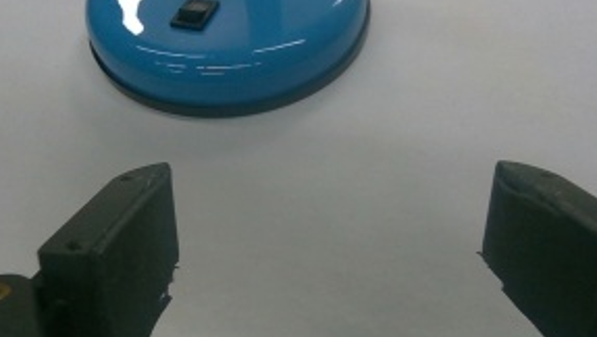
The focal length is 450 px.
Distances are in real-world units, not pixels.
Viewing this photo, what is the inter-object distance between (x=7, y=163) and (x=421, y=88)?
18.4cm

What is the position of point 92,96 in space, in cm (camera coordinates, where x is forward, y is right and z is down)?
(21.4, -9.7, -3.4)

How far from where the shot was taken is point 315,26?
7.95 inches

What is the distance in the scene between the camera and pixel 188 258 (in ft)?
0.535

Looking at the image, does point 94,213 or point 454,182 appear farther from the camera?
point 454,182

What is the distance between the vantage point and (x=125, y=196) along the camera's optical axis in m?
0.085

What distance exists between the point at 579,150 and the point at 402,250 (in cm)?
8.9

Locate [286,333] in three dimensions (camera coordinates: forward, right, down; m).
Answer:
(0.146, -0.004, 0.054)

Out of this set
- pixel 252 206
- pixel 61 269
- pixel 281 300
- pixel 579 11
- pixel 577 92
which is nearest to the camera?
pixel 61 269

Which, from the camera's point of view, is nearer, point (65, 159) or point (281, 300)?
point (281, 300)

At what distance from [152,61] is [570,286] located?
0.174m

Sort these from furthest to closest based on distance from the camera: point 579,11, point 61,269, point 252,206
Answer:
1. point 579,11
2. point 252,206
3. point 61,269

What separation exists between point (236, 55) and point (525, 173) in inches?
5.26

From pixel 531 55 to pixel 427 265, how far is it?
0.413 feet

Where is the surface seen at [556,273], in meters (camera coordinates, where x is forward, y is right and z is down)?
(0.079, 0.046, 0.019)

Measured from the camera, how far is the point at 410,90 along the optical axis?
208mm

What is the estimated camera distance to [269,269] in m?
0.160

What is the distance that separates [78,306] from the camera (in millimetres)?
68

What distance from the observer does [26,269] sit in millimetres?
163

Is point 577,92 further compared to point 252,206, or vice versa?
point 577,92

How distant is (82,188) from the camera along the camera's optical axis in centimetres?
18.4

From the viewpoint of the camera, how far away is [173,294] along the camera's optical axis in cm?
15.5

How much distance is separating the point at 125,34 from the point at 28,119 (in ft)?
0.197
